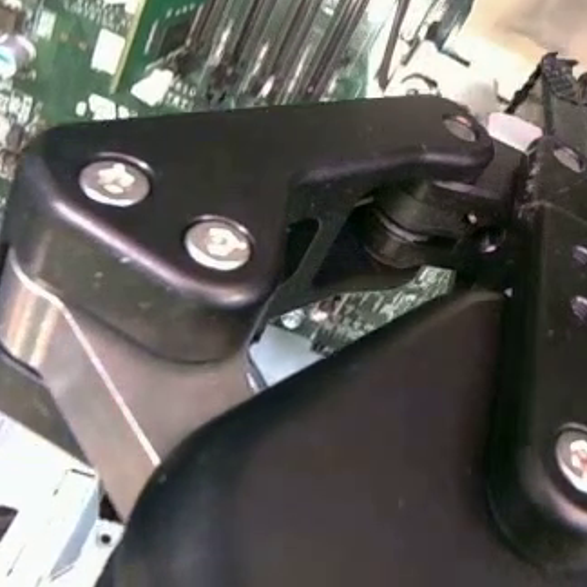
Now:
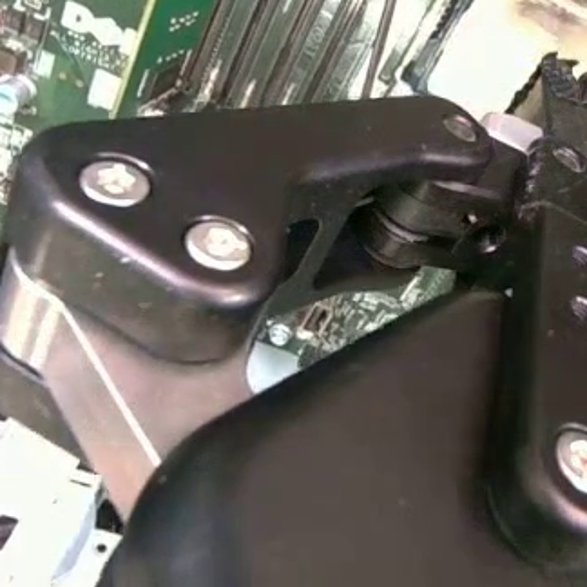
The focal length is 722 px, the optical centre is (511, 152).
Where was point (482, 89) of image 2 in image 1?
[514, 52]
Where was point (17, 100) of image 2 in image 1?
[15, 63]
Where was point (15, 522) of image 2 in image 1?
[14, 513]
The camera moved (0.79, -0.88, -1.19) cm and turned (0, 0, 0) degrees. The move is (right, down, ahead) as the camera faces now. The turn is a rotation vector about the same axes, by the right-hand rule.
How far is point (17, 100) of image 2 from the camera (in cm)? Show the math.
In image 1: (15, 63)
Lens distortion: too large to triangulate
Depth by eye ~ 19.3 cm
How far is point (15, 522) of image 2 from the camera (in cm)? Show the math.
In image 1: (14, 513)
Lens distortion: too large to triangulate
Depth by eye ~ 23.0 cm
